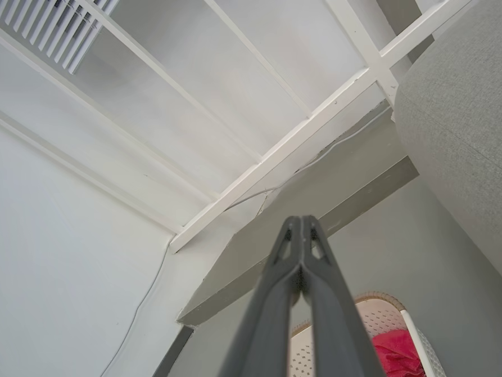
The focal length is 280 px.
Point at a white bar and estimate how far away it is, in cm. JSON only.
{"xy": [360, 82], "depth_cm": 68.3}
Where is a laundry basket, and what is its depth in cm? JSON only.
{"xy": [383, 313], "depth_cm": 44.3}
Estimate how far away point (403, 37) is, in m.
0.632
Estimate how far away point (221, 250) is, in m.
1.059
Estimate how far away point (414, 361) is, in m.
0.398
